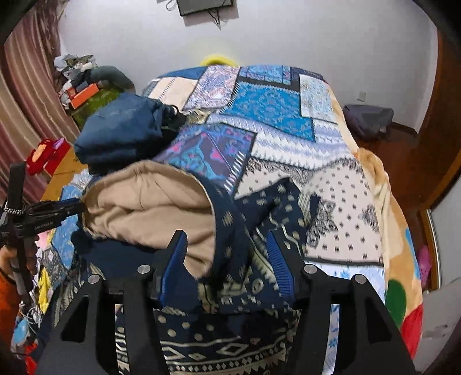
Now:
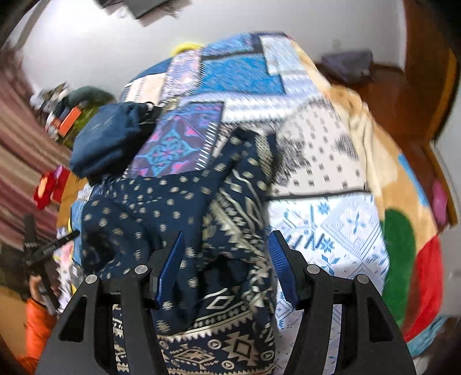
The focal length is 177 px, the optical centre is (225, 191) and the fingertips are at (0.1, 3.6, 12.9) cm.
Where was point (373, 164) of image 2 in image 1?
[387, 237]
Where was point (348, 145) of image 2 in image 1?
[373, 217]
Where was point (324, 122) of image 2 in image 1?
[354, 187]
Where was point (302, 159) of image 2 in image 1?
[331, 222]
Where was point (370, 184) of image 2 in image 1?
[383, 257]
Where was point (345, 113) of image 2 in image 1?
[372, 180]
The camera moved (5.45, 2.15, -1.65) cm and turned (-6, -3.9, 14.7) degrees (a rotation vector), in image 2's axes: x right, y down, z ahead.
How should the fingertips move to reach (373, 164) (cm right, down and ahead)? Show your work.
Match in image 1: (387, 237)
Lens distortion: too large to triangulate
Depth by eye: about 16.6 cm
Right of the camera: about 19.1 cm
Down from the camera: about -3.4 cm
Offset = (right, down, depth) - fingertips = (19.1, -3.4, 16.6) - (0.1, 3.6, 12.9) = (19.0, -7.0, 3.7) cm
Would the fingertips close on that exact spot? no
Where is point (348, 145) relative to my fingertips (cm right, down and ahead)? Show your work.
Match in image 1: (373, 217)
Lens distortion: too large to triangulate
Depth by eye: about 17.6 cm
Right of the camera: about 15.4 cm
Down from the camera: about -5.7 cm
Offset = (right, down, depth) - fingertips = (15.4, -5.7, 17.6) - (0.1, 3.6, 12.9) = (15.3, -9.3, 4.7) cm
Would the fingertips close on that exact spot? no
